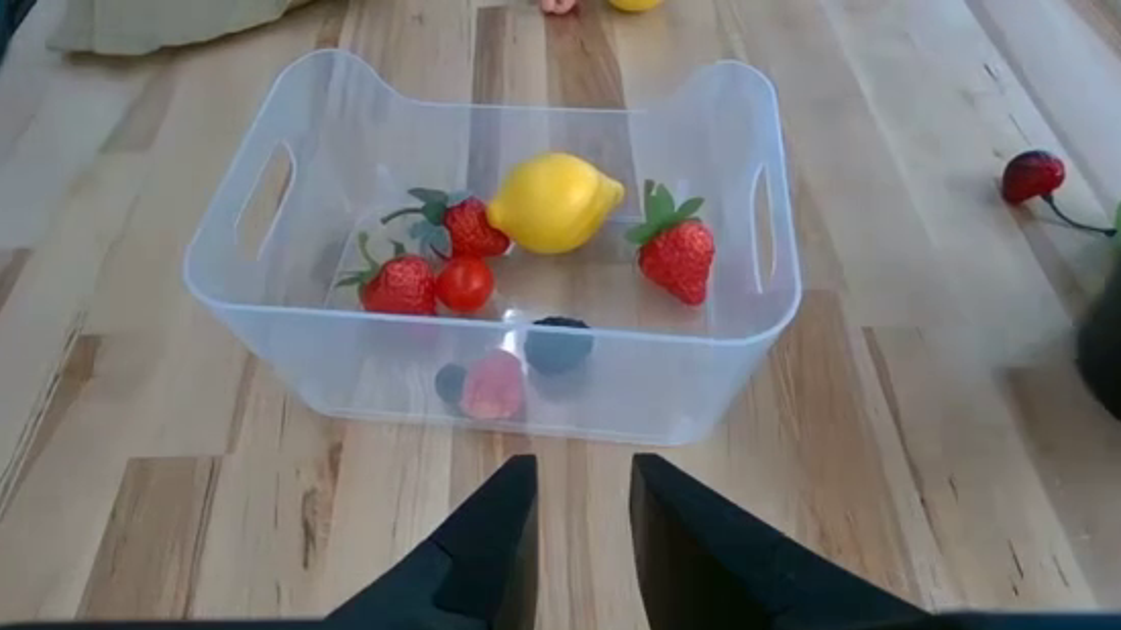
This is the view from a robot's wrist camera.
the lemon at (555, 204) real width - 2 in.
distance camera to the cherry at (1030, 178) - 12 in.
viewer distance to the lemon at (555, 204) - 11 in.
